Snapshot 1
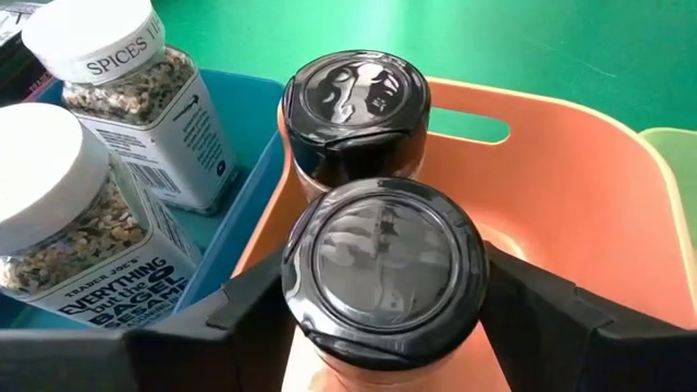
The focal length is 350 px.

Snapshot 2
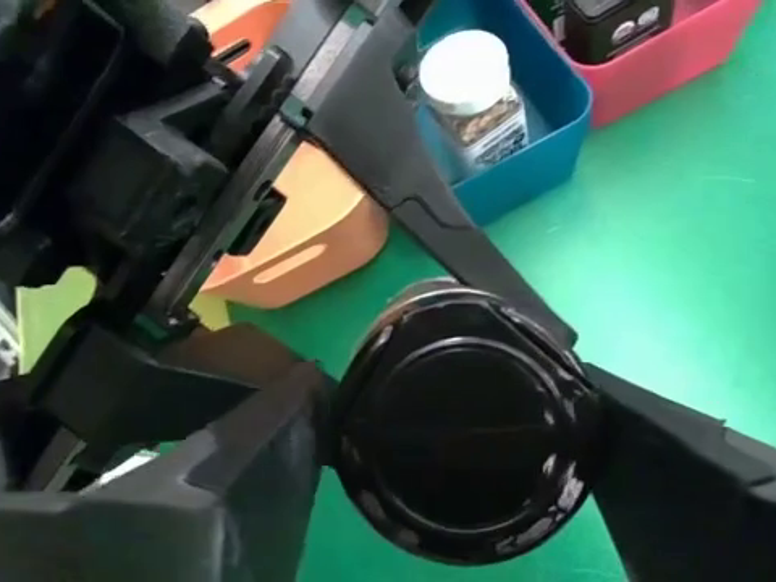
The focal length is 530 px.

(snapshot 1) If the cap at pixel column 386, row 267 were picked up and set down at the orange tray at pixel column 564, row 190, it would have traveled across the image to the right.
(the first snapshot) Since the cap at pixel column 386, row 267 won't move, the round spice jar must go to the right in the image to meet it.
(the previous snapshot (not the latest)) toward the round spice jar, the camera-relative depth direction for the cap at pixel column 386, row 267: farther
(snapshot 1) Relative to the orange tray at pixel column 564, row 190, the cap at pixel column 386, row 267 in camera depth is closer.
